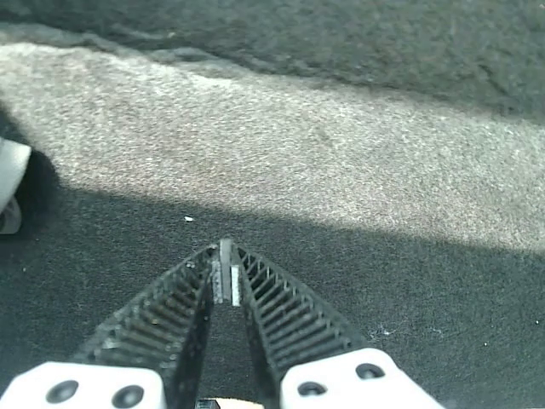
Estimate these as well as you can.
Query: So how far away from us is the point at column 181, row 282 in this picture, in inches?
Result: 4.3
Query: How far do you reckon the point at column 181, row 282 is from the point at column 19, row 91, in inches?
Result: 5.2
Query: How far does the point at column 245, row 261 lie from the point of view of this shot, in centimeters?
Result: 12.1
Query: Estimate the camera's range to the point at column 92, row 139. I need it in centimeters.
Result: 18.4
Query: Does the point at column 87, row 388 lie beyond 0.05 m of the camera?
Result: yes
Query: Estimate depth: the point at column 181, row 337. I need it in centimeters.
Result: 8.8
